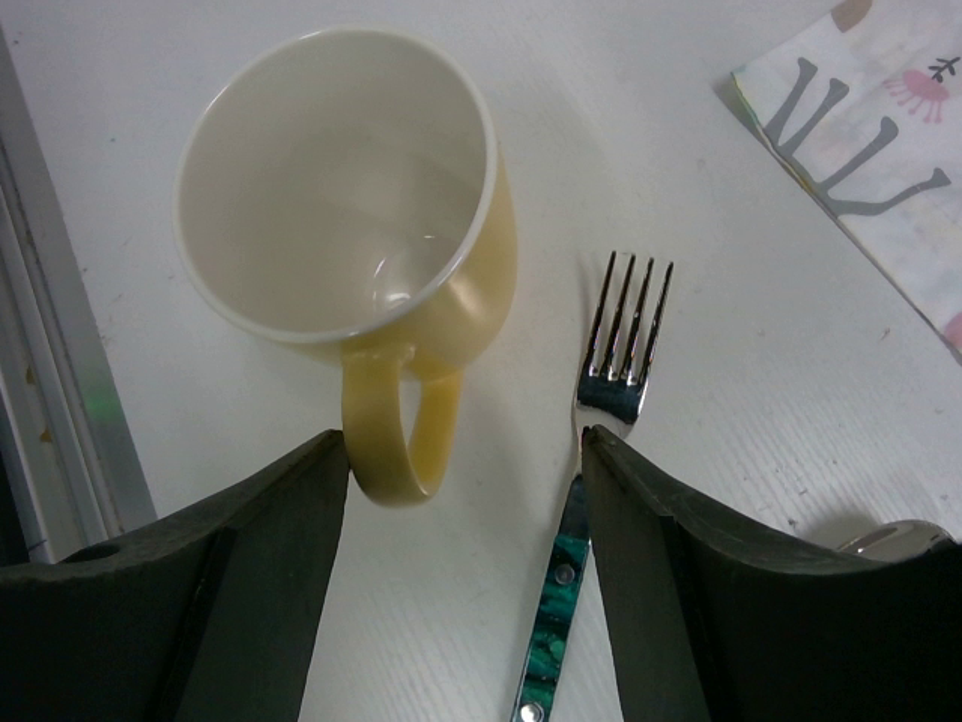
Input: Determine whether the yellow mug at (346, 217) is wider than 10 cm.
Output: No
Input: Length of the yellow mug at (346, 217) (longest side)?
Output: Approximately 10.4 cm
